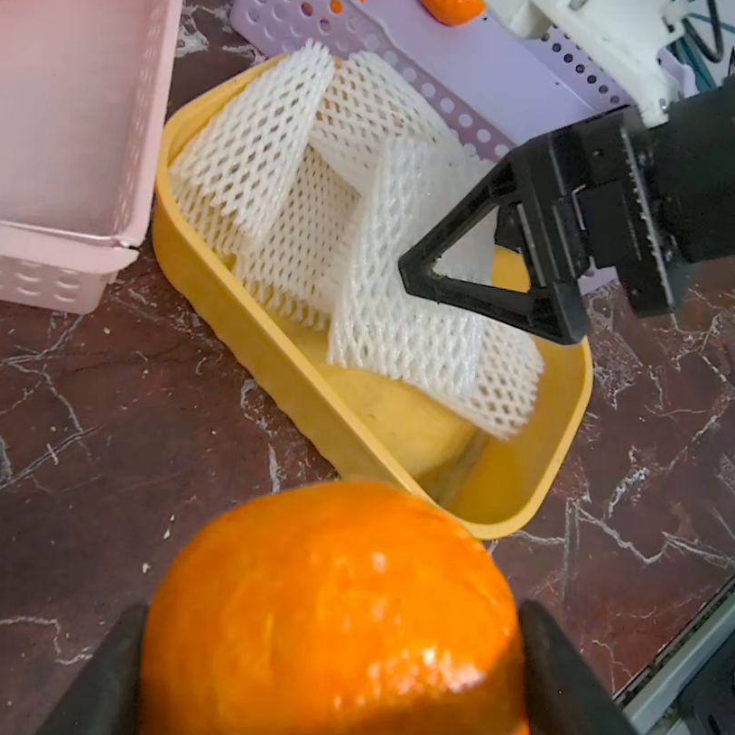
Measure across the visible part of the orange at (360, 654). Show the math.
True span ~ 4.8 cm
Edges: (143, 654), (521, 654)
Span in pixels = 521 - 143 = 378 px
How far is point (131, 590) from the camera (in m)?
0.255
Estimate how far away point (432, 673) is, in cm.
7.1
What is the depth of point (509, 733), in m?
0.075
